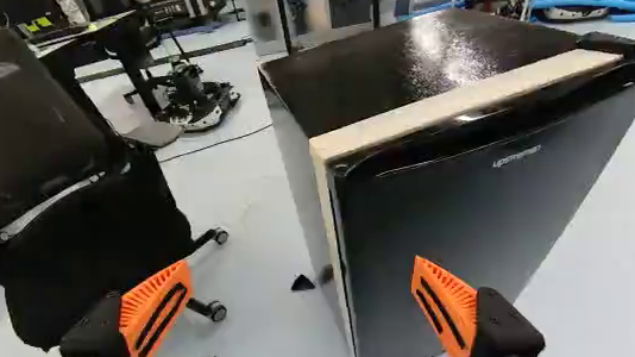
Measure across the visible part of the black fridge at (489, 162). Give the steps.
Actual size: about 63.3 cm
Endpoints: (445, 10), (525, 286)
Size in the image = sqrt((525 - 445)^2 + (286 - 10)^2) = 287 px
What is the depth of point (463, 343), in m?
0.124
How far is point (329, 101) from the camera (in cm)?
39.3
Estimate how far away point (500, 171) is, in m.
0.356
